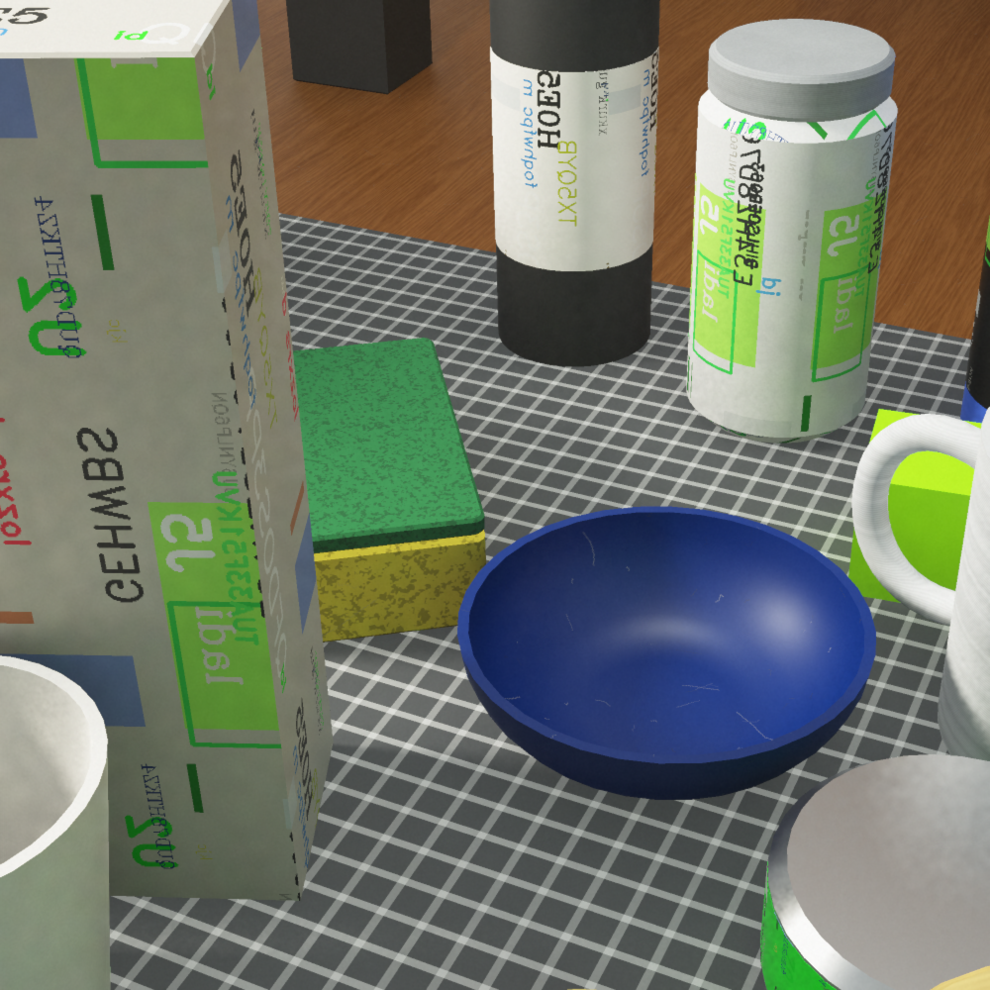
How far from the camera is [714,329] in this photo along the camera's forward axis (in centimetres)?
57.3

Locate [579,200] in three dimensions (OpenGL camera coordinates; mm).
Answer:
(30, 105, -601)

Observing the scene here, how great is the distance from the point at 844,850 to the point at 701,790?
4.6 cm

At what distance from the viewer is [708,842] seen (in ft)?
1.41

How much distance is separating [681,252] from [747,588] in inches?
73.81

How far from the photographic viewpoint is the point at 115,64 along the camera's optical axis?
0.30 m

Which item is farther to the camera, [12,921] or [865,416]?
[865,416]

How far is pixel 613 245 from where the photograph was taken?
61.4 centimetres

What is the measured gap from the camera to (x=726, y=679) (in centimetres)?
47.7

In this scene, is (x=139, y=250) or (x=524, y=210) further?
(x=524, y=210)

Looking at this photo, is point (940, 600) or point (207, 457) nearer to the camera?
point (207, 457)

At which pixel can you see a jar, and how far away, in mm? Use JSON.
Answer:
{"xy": [789, 226], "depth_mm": 538}

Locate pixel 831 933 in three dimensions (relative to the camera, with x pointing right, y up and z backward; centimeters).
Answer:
(7.2, -9.3, -35.8)

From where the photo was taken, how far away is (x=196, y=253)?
319mm

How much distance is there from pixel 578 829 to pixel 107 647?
13.4 cm

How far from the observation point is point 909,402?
61.1 centimetres

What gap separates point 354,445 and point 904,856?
0.22 meters

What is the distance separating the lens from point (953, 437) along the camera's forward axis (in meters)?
0.44
